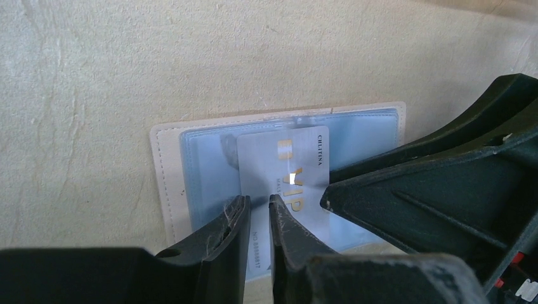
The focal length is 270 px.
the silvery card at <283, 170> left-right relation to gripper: right
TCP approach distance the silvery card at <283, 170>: 0.8 inches
